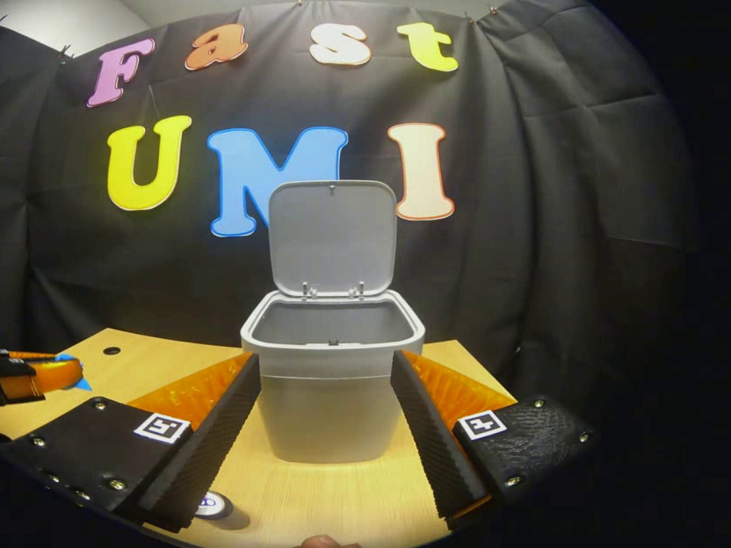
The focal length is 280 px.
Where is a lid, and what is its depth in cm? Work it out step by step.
Pixel: (332, 236)
Opposite edges: (269, 238), (396, 238)
Size in the image = 396 - 269 = 127 px
Real size ≈ 19.8 cm
Distance = focal length · real size / size in the image = 280 · 19.8 / 127 = 43.7 cm
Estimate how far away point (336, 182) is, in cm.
40.8
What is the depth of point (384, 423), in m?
0.27
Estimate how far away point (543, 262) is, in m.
0.63
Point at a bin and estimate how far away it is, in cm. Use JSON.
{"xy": [327, 407], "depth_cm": 25.7}
